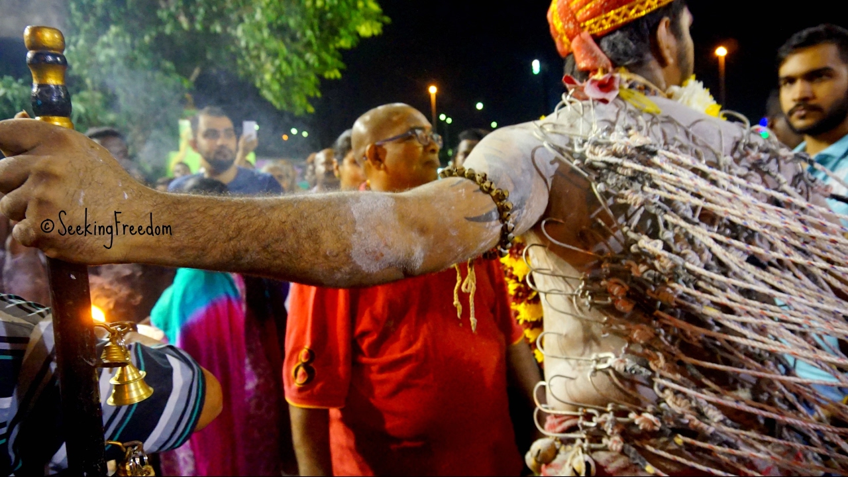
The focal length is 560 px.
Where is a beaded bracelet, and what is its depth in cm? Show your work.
Position in the image: (498, 202)
Edge pixels: (460, 165), (511, 247)
Apparent size = sqrt((511 - 460)**2 + (247 - 165)**2) = 97 px
Actual size ~ 12.4 cm
Depth = focal length * actual size / apparent size = 560 * 12.4 / 97 = 71.6 cm
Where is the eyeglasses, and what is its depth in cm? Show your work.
Position in the image: (418, 136)
Edge pixels: (374, 142), (441, 136)
Apparent size = sqrt((441 - 374)**2 + (142 - 136)**2) = 67 px
Actual size ~ 17.6 cm
Depth = focal length * actual size / apparent size = 560 * 17.6 / 67 = 147.1 cm
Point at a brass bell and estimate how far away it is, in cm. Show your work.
Position in the image: (124, 366)
Edge pixels: (112, 323), (132, 403)
Apparent size = sqrt((132 - 112)**2 + (403 - 323)**2) = 82 px
Actual size ~ 9.6 cm
Depth = focal length * actual size / apparent size = 560 * 9.6 / 82 = 65.6 cm
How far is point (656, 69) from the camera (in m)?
0.972
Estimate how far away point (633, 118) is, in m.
0.890
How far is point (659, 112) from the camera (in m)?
0.902
